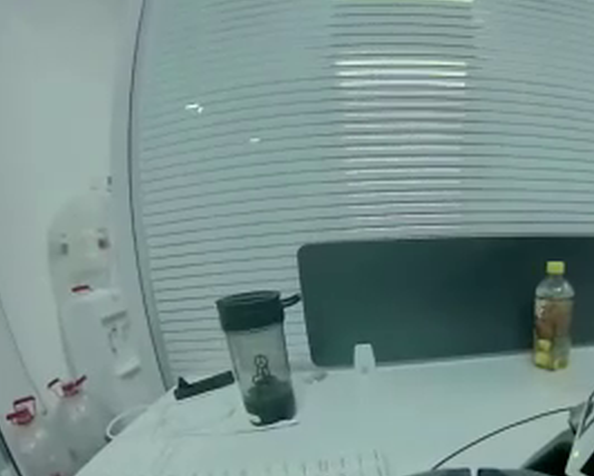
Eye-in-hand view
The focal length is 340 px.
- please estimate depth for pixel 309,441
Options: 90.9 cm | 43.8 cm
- 43.8 cm
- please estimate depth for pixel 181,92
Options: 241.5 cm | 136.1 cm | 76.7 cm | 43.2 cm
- 76.7 cm
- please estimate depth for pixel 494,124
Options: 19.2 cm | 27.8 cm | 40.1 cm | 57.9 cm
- 57.9 cm
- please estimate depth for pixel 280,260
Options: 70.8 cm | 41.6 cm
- 70.8 cm
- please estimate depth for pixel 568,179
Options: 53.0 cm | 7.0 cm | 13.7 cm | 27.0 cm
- 53.0 cm
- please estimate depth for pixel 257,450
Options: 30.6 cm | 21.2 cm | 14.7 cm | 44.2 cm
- 44.2 cm
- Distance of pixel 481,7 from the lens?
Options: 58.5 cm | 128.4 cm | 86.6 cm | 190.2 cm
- 58.5 cm
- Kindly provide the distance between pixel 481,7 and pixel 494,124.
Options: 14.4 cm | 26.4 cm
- 26.4 cm
